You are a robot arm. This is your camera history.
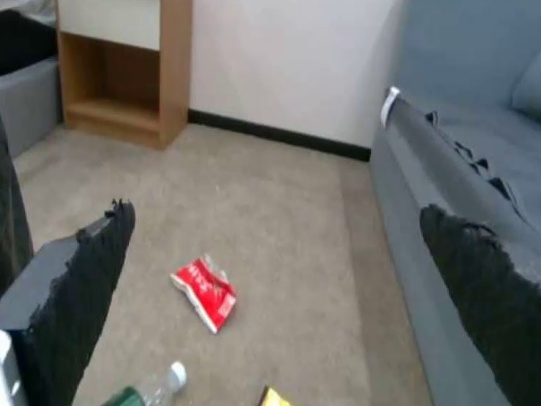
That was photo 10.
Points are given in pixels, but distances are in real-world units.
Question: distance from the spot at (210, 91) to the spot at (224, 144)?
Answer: Approximately 0.23 m.

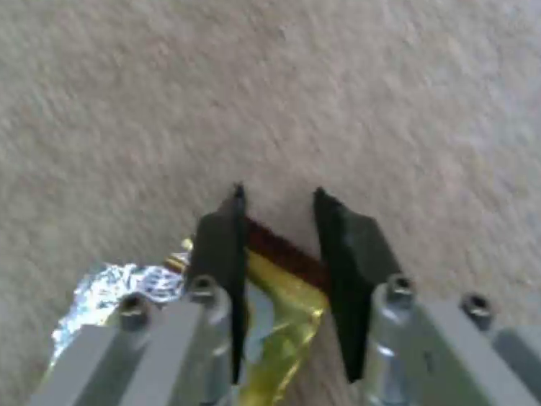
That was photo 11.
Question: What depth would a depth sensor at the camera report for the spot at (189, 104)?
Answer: Approximately 0.13 m.

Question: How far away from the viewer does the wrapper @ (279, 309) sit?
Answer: Approximately 0.12 m.

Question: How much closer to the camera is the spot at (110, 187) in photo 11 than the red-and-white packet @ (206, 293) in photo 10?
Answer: 0.61 m.

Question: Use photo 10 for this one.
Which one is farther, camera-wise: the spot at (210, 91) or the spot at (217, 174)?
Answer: The spot at (210, 91).

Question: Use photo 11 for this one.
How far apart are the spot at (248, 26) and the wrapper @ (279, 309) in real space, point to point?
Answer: Approximately 0.08 m.

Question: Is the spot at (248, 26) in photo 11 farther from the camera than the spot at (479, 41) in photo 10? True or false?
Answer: False.

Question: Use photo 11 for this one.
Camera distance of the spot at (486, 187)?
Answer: Approximately 0.14 m.

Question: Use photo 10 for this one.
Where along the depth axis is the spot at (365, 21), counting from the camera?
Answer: Approximately 1.42 m.

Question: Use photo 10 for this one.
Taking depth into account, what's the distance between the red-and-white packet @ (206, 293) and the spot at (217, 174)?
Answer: Approximately 0.55 m.

